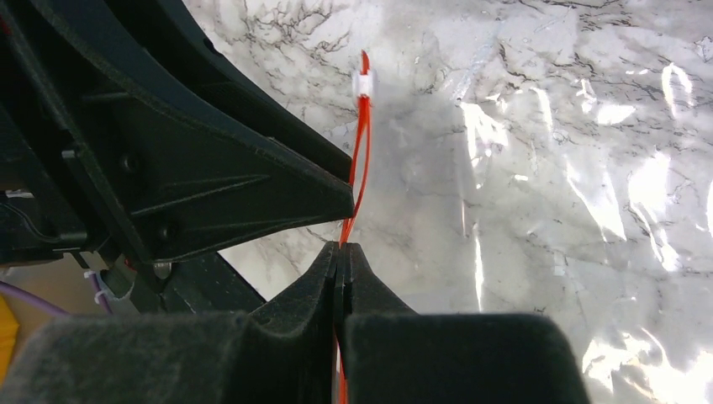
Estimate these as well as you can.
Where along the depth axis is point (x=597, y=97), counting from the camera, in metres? 0.188 m.
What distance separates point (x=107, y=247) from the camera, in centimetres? That's 12.7 cm.
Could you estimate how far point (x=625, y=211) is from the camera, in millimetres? 183 mm.
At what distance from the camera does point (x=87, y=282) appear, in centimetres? It's 44.7 cm away.
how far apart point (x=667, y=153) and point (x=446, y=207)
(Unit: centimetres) approx 11.2 cm
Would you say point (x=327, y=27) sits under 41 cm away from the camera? yes
